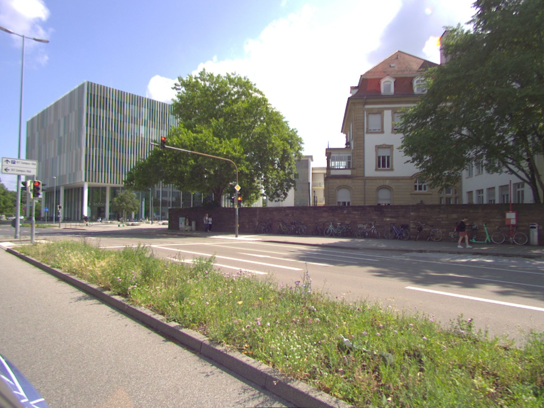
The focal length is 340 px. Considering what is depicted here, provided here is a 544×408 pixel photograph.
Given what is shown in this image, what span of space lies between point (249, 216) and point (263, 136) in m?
7.19

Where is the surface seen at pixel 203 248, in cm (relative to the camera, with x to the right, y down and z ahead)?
(-333, 210, 1652)

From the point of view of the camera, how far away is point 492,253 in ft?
50.2

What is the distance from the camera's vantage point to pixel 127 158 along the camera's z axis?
75304 mm

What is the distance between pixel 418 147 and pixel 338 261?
10.1 meters

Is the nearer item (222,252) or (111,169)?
(222,252)

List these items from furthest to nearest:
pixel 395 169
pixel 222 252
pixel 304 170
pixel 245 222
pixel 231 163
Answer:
pixel 304 170 > pixel 395 169 > pixel 245 222 > pixel 231 163 > pixel 222 252

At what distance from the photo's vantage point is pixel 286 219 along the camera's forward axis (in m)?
27.9

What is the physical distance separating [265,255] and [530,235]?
47.5 ft

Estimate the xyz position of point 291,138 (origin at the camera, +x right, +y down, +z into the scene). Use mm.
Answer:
(1911, -6214, 33183)

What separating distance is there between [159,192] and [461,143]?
231 feet

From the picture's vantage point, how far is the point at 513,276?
9638mm

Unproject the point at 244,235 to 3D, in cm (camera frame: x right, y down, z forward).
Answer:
(-231, 262, 2909)

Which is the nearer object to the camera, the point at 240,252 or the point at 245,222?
the point at 240,252

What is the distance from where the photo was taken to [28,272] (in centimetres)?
843

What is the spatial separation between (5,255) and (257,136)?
21800mm

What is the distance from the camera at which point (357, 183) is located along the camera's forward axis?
39.6 metres

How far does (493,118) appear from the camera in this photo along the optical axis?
57.8 ft

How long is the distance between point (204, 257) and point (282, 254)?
3472 mm

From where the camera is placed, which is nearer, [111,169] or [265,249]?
[265,249]

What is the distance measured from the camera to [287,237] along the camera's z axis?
26.2 metres

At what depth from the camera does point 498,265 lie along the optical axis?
12.5 metres

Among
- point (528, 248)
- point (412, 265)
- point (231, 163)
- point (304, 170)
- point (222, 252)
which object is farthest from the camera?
point (304, 170)
